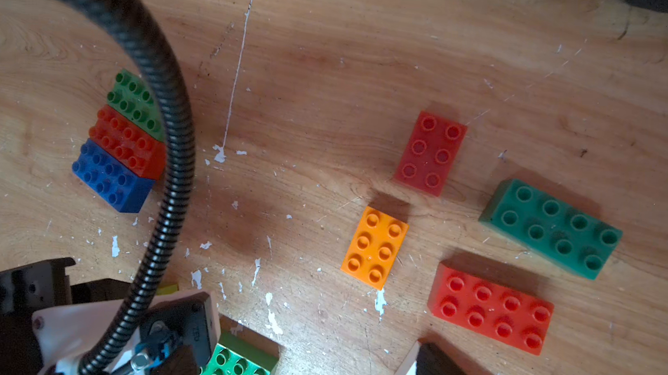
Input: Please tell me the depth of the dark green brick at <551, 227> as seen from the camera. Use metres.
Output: 0.171 metres.
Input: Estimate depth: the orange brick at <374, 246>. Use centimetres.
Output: 19.6 centimetres.
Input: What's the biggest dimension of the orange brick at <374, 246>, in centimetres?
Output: 4.8 centimetres.
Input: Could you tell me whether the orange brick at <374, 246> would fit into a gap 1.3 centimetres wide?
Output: No.
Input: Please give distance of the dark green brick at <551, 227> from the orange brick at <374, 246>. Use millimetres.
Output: 107 millimetres.
